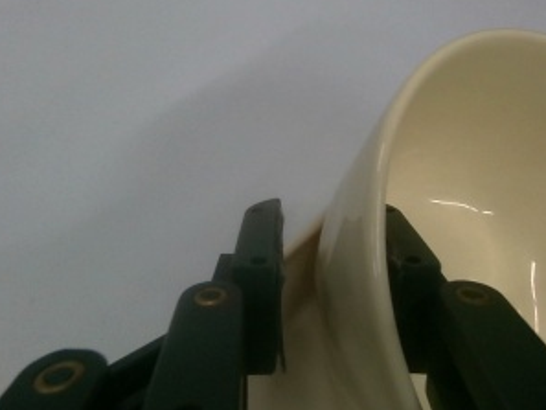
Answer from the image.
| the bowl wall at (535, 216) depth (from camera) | 5 inches |
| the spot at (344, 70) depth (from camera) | 6 inches |
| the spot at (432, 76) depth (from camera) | 3 inches |
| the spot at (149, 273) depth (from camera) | 4 inches |
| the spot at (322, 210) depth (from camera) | 5 inches |
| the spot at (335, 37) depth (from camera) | 7 inches |
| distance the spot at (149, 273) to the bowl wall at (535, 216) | 5 inches |
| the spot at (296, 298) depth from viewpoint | 4 inches |
